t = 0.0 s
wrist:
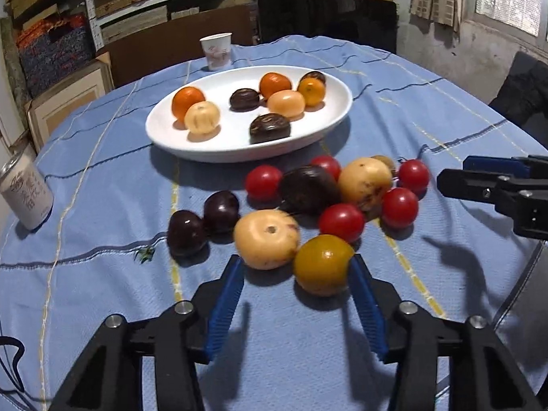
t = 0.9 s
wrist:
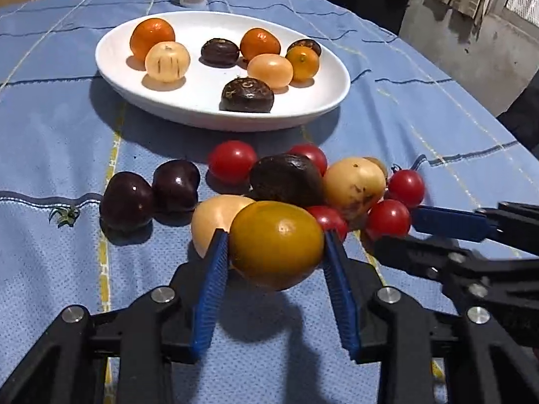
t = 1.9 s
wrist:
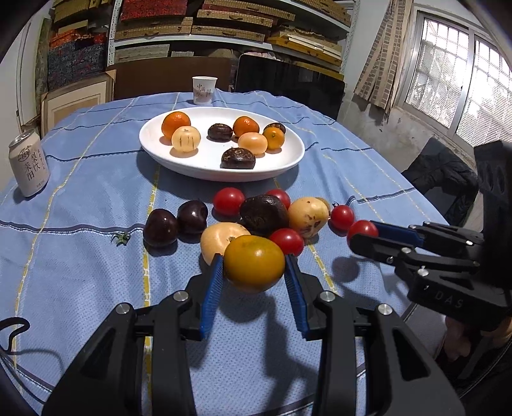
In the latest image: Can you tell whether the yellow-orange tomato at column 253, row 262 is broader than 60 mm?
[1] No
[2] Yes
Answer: 1
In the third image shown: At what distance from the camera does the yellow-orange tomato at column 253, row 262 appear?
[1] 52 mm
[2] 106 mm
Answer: 2
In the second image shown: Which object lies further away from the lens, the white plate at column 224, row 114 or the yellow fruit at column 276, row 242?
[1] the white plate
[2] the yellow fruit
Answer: 1
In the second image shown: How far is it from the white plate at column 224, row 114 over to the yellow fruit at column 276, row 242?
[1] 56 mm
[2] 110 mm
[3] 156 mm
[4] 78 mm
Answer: 2
